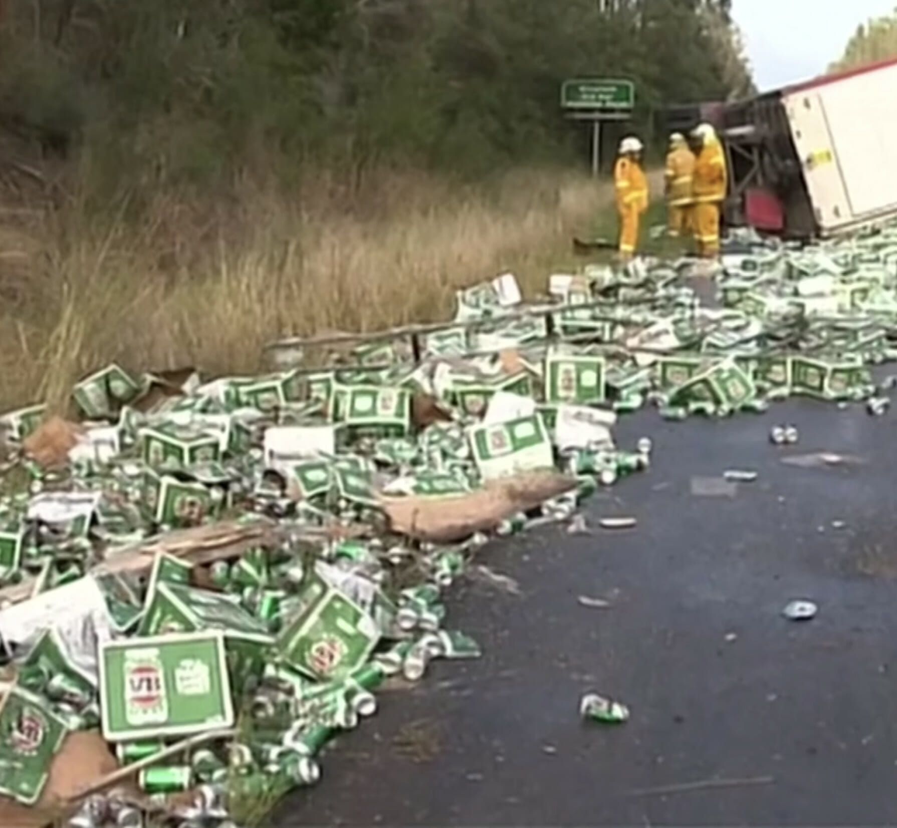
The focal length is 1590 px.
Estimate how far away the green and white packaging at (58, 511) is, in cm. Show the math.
Endpoints: (26, 513), (94, 513)
Real span ~ 23.2 cm
Span in pixels = 94 - 26 = 68 px
Depth = focal length * real span / span in pixels = 1590 * 23.2 / 68 = 542.5 cm
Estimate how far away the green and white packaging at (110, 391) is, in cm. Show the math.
Endpoints: (83, 415), (138, 383)
Real span ~ 30.7 cm
Span in pixels = sqrt((138 - 83)**2 + (415 - 383)**2) = 64 px
Depth = focal length * real span / span in pixels = 1590 * 30.7 / 64 = 762.7 cm
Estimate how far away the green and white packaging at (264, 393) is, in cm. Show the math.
Endpoints: (232, 399), (305, 385)
Real span ~ 35.5 cm
Span in pixels = sqrt((305 - 232)**2 + (399 - 385)**2) = 74 px
Depth = focal length * real span / span in pixels = 1590 * 35.5 / 74 = 762.8 cm
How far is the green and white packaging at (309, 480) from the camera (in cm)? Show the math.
Endpoints: (291, 479), (333, 479)
Real span ~ 15.2 cm
Span in pixels = 333 - 291 = 42 px
Depth = focal length * real span / span in pixels = 1590 * 15.2 / 42 = 575.4 cm
